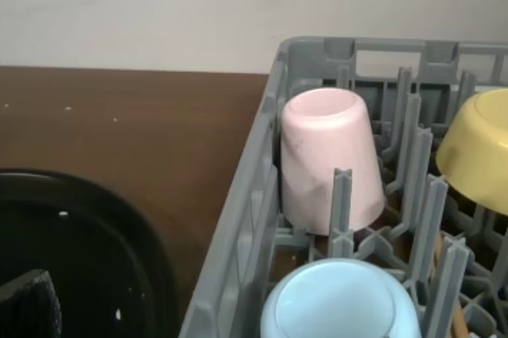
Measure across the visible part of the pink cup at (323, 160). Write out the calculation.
Real span ~ 6.3 cm
Edge pixels: (282, 167), (374, 153)
Apparent span = sqrt((374 - 282)**2 + (167 - 153)**2) = 93 px
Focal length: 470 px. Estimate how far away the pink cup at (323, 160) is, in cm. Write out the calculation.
Distance = focal length * real span / apparent span = 470 * 6.3 / 93 = 31.8 cm
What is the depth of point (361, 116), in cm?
30.6
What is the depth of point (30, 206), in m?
0.389
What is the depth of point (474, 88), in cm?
44.4
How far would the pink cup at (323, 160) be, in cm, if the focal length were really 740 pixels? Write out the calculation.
Distance = focal length * real span / apparent span = 740 * 6.3 / 93 = 50.1 cm
